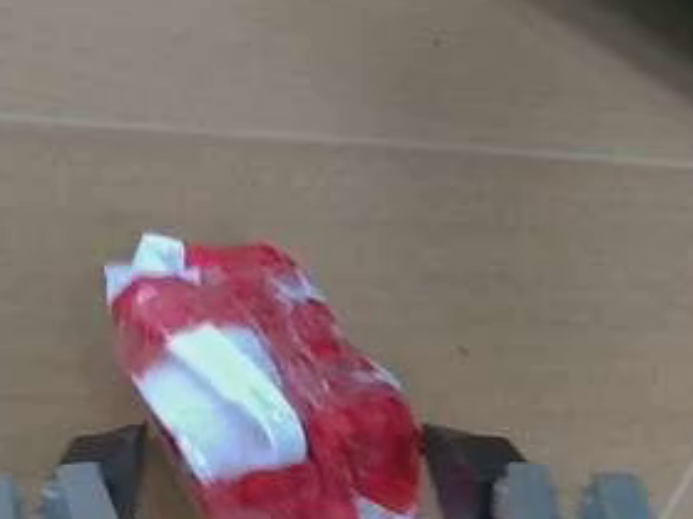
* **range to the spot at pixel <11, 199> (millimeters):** 255
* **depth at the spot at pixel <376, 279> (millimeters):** 276
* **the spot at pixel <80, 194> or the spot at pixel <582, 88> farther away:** spot at pixel <582, 88>
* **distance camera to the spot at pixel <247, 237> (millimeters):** 270
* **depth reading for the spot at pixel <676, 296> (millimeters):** 303
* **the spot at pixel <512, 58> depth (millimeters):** 344
